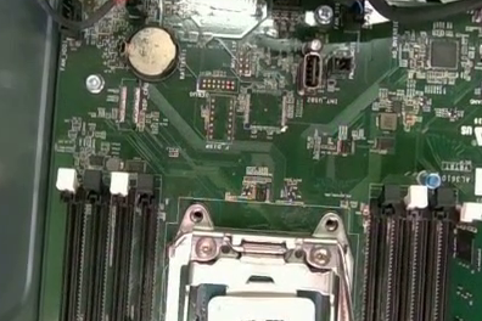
Scanning the photo from its right edge to its left, does the centre come before or after the coin cell battery at (x=150, y=52)?
before
Want the coin cell battery at (x=150, y=52) closer to the image centre? Push it from which side, left or right?
left
